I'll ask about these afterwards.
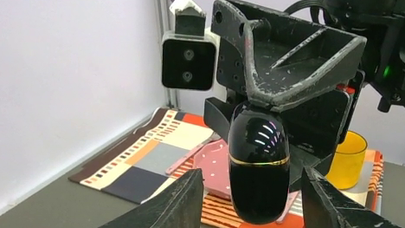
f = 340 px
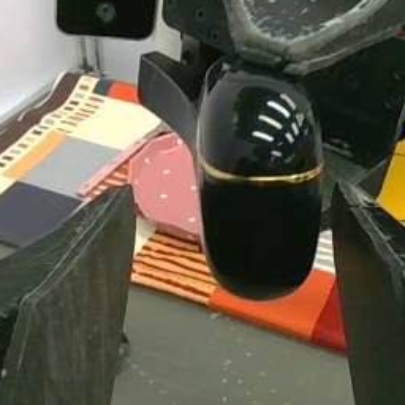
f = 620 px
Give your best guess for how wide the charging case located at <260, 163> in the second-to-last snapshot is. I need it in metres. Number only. 0.022
